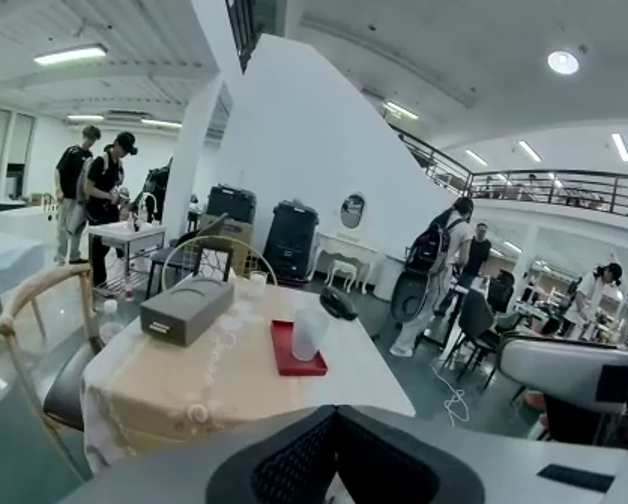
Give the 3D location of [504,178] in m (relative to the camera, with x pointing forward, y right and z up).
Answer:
(4.429, 4.459, 1.979)

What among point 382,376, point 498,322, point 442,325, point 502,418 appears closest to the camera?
point 382,376

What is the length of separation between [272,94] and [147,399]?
12.202 ft

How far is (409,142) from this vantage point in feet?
16.378

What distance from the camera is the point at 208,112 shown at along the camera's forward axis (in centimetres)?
230.5

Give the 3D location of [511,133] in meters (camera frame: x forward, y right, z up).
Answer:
(3.808, 4.179, 2.834)

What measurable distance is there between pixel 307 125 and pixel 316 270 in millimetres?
2126

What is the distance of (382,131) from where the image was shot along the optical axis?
3.492m

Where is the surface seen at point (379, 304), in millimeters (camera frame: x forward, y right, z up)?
(3142, 952, -752)

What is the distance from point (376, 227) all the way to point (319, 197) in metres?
1.066

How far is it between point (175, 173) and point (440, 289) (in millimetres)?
2928

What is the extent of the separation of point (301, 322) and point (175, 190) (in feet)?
8.493

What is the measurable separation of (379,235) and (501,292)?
204.7 cm

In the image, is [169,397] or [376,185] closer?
[169,397]

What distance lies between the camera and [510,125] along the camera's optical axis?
12.531 feet

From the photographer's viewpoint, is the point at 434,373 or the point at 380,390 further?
the point at 434,373

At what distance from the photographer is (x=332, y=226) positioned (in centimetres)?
354.9

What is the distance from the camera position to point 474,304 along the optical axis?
1.621m

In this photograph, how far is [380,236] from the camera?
3.738 metres

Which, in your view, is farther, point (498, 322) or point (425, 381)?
point (498, 322)

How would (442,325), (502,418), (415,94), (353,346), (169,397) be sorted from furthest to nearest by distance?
1. (415,94)
2. (442,325)
3. (502,418)
4. (353,346)
5. (169,397)

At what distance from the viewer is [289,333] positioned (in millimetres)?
552

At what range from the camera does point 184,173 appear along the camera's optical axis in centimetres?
237.1
